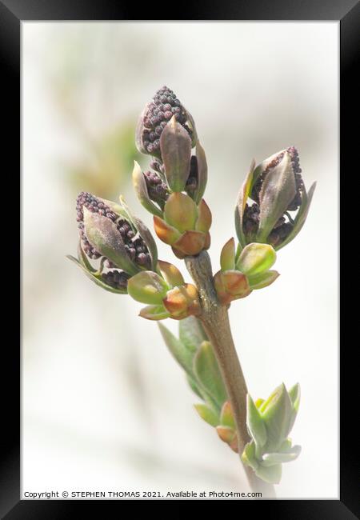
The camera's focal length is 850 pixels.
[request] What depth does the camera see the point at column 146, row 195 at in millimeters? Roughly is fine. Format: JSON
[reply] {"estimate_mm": 145}
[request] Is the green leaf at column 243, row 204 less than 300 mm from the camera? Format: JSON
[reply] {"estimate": true}
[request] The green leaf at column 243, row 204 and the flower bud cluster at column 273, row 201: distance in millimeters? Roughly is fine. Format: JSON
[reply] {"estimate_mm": 5}
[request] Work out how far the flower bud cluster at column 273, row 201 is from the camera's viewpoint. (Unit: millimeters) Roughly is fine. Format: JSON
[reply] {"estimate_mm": 146}
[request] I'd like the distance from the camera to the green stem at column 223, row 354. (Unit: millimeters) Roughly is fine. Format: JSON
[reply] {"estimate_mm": 149}
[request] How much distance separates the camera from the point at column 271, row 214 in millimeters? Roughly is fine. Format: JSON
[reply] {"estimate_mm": 147}
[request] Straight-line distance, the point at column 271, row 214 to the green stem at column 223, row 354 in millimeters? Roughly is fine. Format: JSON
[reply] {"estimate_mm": 26}
